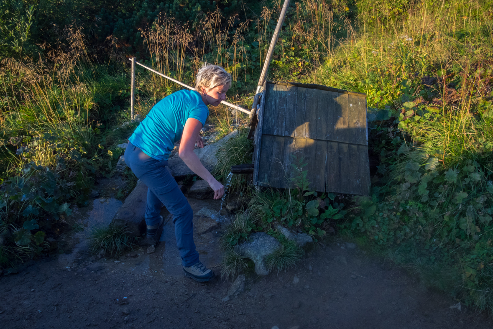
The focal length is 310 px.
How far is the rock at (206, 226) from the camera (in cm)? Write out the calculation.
Edge pixels: (194, 225), (217, 225)
True size ≈ 29.5 cm
Size in the image = 217 − 194 = 23 px
Distance from the camera = focal length × true size / size in the image = 310 × 29.5 / 23 = 397.6 cm
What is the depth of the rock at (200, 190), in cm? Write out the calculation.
Edge pixels: (187, 192), (213, 192)
True size ≈ 38.2 cm
Size in the image = 213 − 187 = 26 px
Distance from the camera = focal length × true size / size in the image = 310 × 38.2 / 26 = 455.5 cm
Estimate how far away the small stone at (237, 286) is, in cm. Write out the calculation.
Edge pixels: (243, 274), (231, 295)
True size ≈ 23.3 cm
Size in the image = √((243 − 231)² + (295 − 274)²) = 24 px
Distance from the camera = focal length × true size / size in the image = 310 × 23.3 / 24 = 301.0 cm
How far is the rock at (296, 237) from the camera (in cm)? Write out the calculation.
Edge pixels: (277, 229), (312, 241)
True size ≈ 40.1 cm
Size in the image = √((312 − 277)² + (241 − 229)²) = 37 px
Distance from the camera = focal length × true size / size in the image = 310 × 40.1 / 37 = 336.0 cm
